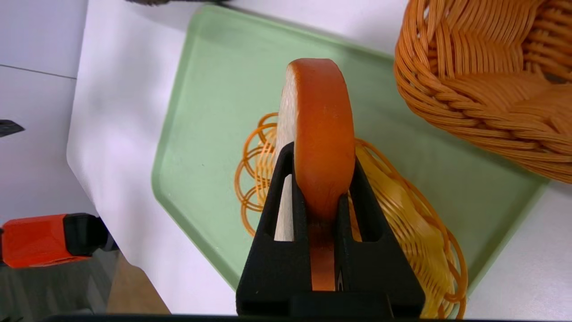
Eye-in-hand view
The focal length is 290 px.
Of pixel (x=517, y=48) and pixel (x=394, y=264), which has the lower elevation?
pixel (x=517, y=48)
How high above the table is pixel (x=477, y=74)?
around 6.7 cm
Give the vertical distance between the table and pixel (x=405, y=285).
around 15.2 cm
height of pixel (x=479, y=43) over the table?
around 5.9 cm
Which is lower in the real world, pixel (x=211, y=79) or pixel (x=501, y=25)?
pixel (x=211, y=79)
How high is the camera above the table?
around 22.3 cm
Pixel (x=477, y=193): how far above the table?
around 0.0 cm
